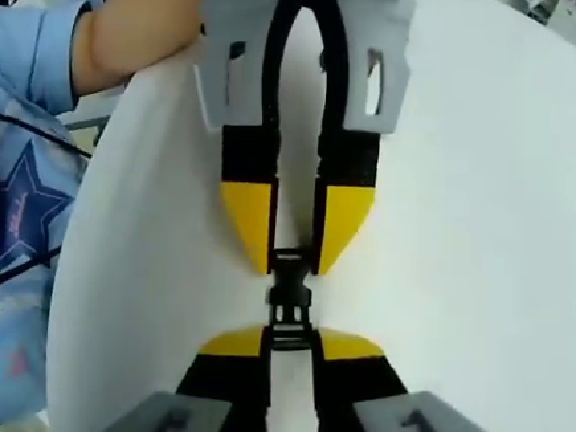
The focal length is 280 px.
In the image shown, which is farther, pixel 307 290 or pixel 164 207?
pixel 164 207

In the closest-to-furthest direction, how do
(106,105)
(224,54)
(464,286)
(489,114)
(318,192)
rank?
(224,54), (318,192), (464,286), (489,114), (106,105)

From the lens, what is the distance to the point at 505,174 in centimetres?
16.0

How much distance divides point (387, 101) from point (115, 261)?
164 millimetres

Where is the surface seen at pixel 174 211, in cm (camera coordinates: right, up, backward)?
(-6.6, 0.2, -15.3)

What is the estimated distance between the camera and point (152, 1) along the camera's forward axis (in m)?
0.151

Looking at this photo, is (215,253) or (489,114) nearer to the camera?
(215,253)

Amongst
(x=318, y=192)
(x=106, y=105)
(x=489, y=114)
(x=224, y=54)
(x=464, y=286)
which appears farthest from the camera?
(x=106, y=105)

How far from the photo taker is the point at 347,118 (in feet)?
0.316

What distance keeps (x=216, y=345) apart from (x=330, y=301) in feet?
0.213

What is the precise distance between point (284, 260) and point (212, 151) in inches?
3.34

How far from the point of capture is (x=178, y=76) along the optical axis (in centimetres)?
20.0

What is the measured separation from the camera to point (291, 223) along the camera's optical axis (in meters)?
0.149

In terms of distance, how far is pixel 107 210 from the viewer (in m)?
0.154

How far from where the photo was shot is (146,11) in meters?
0.155

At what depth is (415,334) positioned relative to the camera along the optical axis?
12.4 centimetres

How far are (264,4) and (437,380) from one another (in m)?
0.187

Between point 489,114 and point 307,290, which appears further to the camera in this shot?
point 489,114

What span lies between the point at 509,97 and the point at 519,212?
13.8 cm

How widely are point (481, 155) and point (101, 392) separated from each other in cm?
29.8

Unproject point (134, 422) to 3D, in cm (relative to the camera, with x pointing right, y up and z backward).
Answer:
(-3.6, -4.9, -4.5)

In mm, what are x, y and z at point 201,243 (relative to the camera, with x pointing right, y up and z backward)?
(-47, -15, -146)

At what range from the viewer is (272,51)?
0.297ft
